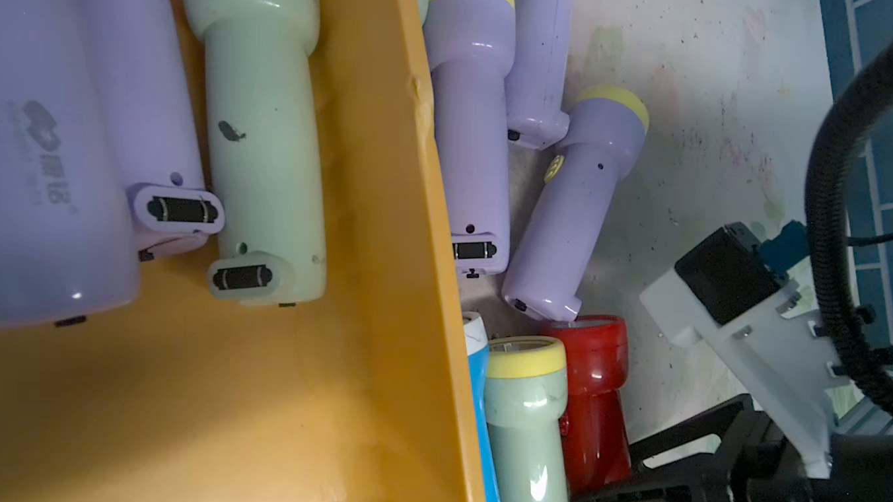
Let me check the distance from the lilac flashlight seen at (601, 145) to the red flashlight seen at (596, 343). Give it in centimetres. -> 9.6
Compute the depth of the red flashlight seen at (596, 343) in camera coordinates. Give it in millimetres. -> 219
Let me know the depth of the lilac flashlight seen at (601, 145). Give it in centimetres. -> 23.0
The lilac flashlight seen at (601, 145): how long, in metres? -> 0.123
